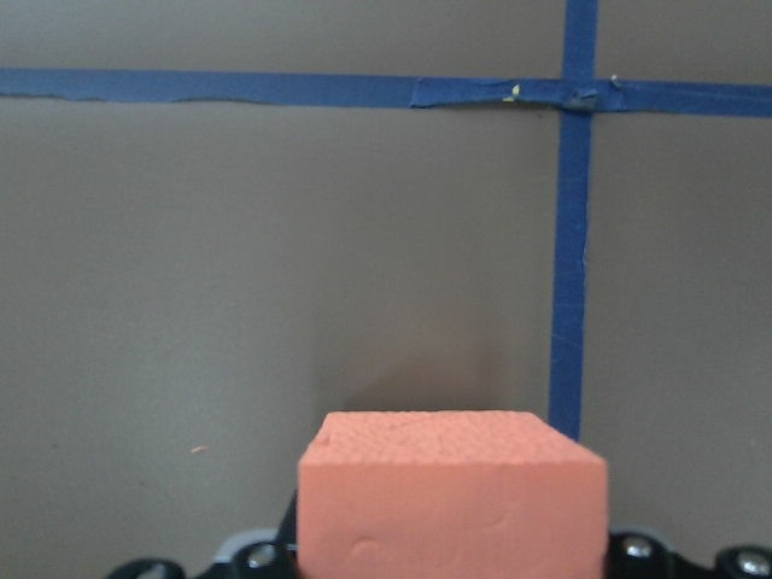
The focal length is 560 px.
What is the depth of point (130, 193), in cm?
17.1
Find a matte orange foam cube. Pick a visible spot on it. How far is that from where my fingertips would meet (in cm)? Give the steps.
Where the fingertips would meet: at (430, 493), depth ≈ 16.0 cm
Matte orange foam cube: at (411, 495), depth ≈ 11.6 cm
Ahead = object depth − fingertip depth = 11.6 − 16.0 = -4.4 cm
Right of the fingertips ≈ -0.7 cm
Down from the fingertips ≈ -1.6 cm
Distance = √(ahead² + right² + down²) = √((-4.4)² + (-0.7)² + (-1.6)²) = 4.7 cm
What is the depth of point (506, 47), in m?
0.17
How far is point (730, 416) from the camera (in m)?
0.17
